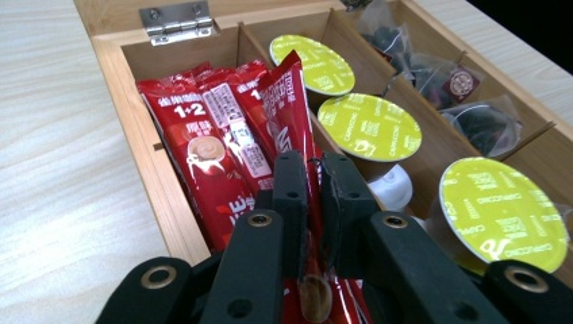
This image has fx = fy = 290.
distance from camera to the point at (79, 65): 23.4 cm.
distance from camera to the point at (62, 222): 16.7 cm.
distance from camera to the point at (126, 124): 12.2 cm.
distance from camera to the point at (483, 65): 19.7 cm.
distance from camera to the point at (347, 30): 19.6 cm.
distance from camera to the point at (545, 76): 34.6 cm.
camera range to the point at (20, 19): 25.1 cm.
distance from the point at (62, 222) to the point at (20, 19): 20.4 cm.
